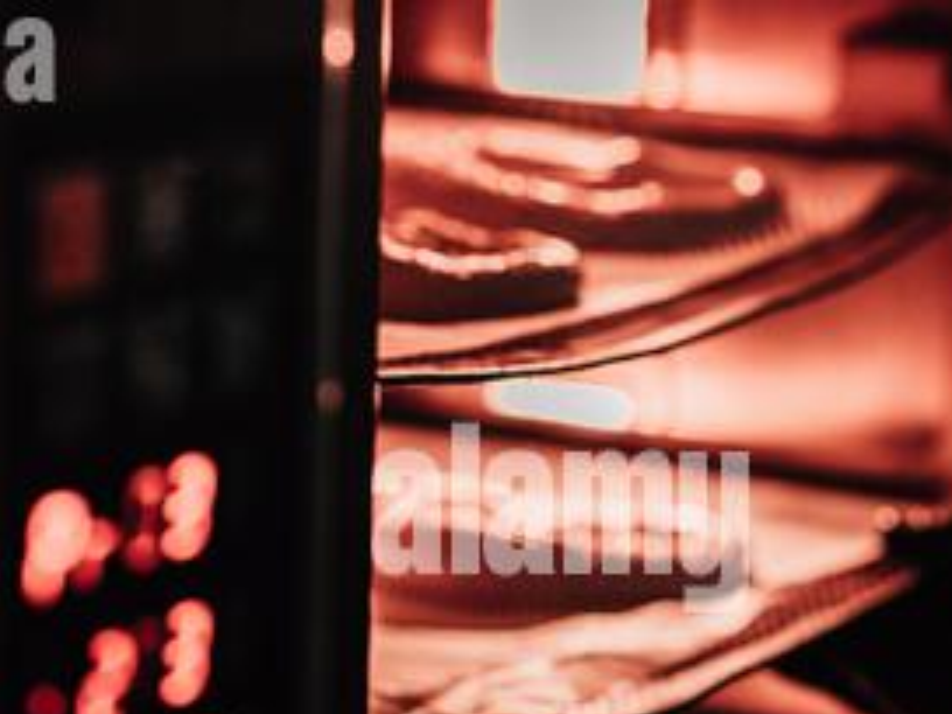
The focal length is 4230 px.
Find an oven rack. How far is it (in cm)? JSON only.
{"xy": [694, 278], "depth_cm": 185.5}
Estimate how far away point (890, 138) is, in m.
2.085
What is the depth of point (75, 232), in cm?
143.2
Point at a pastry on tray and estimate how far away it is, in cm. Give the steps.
Position in the image: (582, 183)
Endpoints: (386, 162), (778, 208)
Span in pixels = √((778 - 386)² + (208 - 162)²) = 395 px
Real span ≈ 17.8 cm
Depth = focal length · real span / span in pixels = 4230 · 17.8 / 395 = 190.6 cm
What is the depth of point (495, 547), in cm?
183.3
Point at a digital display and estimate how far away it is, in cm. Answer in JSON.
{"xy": [124, 624], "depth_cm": 149.1}
